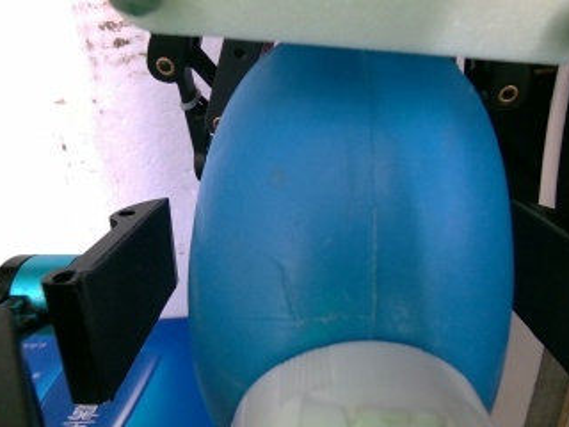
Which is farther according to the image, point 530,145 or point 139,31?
point 530,145

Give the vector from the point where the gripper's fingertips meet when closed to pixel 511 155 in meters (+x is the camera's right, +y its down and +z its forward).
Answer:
(0.200, -0.057, 0.244)

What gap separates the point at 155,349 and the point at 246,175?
10.56 inches

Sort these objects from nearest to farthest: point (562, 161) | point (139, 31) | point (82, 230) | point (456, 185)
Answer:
point (456, 185) → point (139, 31) → point (82, 230) → point (562, 161)

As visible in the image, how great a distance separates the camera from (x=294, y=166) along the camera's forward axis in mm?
61

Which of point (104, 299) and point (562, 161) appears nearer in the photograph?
point (104, 299)

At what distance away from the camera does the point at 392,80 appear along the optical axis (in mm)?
62

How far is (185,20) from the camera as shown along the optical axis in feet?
0.155

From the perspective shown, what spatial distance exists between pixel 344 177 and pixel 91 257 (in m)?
0.051

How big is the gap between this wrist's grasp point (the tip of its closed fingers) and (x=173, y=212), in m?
0.217

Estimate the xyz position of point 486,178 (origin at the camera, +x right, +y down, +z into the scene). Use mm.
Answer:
(34, -6, 63)

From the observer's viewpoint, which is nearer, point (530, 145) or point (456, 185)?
point (456, 185)

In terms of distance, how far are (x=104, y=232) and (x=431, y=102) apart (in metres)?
0.297

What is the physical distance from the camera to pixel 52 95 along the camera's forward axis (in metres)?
0.274

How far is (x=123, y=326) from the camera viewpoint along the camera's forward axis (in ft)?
0.265

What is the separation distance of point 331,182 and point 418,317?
25 mm

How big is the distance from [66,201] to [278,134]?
288 millimetres

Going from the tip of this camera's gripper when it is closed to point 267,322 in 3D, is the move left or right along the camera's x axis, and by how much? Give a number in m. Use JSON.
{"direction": "left", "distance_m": 0.017}

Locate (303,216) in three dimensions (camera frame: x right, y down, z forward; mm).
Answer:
(3, 0, 60)

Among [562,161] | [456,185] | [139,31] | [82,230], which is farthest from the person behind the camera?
[562,161]

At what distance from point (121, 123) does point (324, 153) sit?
0.848 ft

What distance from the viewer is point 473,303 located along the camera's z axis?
0.061 m

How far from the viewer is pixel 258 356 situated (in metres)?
0.061

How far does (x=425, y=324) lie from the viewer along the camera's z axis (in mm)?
60

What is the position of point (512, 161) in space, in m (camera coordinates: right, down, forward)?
(0.217, -0.050, 0.356)

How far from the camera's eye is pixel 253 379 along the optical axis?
0.204 ft

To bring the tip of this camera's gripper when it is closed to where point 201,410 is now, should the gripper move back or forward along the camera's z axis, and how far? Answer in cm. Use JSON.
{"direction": "forward", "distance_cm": 12.2}
